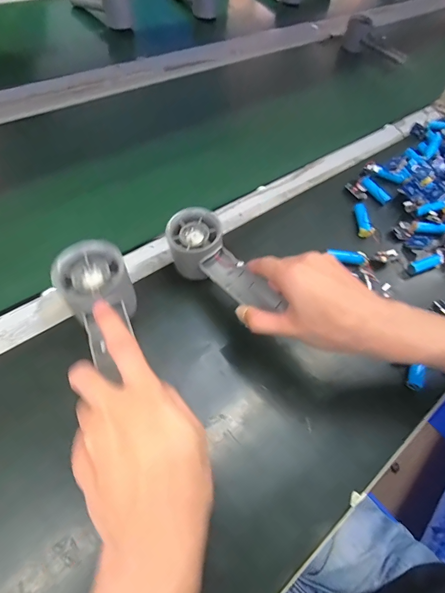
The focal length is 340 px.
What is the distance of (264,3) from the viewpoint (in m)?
0.90

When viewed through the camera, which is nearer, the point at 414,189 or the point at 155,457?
the point at 155,457

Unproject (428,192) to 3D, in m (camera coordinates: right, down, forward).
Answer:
(0.296, -0.149, 0.482)

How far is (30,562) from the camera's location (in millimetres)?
253

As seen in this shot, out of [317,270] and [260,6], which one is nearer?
[317,270]

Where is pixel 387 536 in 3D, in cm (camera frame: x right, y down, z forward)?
(20.3, 29.6, 41.8)

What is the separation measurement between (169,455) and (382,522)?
0.40 meters

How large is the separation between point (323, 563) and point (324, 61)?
97.0 cm

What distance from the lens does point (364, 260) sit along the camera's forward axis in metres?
0.42

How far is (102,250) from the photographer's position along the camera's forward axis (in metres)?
0.29

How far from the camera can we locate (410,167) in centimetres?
51.1

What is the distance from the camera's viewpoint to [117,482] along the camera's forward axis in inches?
7.48

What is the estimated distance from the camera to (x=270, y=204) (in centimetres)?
47.7

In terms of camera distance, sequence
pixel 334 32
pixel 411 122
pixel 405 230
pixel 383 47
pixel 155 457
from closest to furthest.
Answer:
pixel 155 457, pixel 405 230, pixel 411 122, pixel 383 47, pixel 334 32

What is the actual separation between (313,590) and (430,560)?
5.79 inches

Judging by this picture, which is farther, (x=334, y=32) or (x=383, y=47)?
(x=334, y=32)

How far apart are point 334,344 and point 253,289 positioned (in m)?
0.11

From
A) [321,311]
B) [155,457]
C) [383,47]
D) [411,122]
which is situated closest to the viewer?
[155,457]

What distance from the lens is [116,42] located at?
2.306ft

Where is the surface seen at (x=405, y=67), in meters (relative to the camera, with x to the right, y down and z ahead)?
(0.389, -0.488, 0.712)

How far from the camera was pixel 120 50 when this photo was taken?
2.348ft

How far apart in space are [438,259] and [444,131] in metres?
0.29

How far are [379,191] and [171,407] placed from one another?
444 mm
